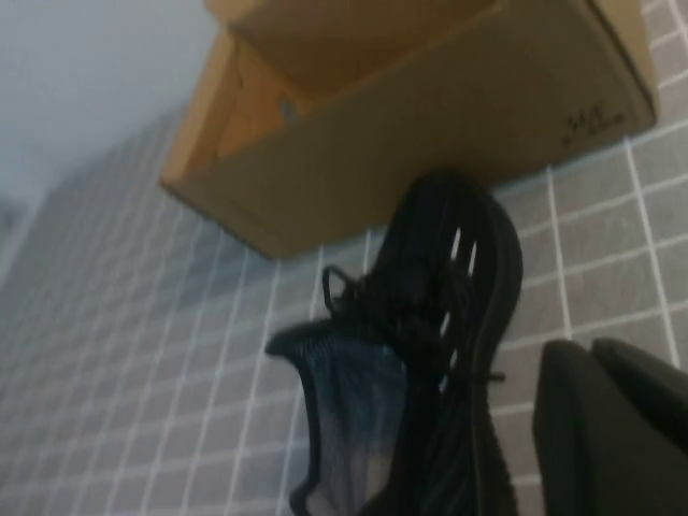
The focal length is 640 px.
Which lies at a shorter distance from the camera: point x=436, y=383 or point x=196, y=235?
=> That would be point x=436, y=383.
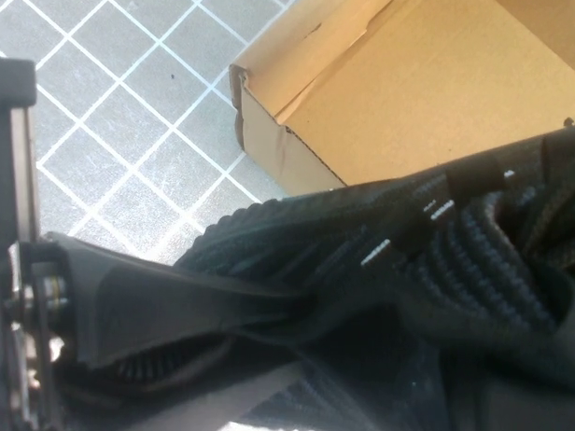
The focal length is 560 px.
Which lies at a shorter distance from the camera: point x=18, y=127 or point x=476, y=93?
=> That would be point x=18, y=127.
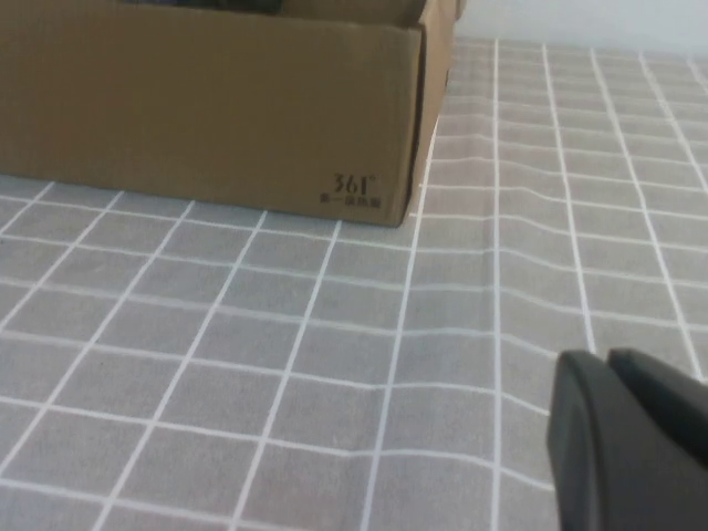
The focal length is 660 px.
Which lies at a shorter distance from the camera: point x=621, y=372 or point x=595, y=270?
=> That would be point x=621, y=372.
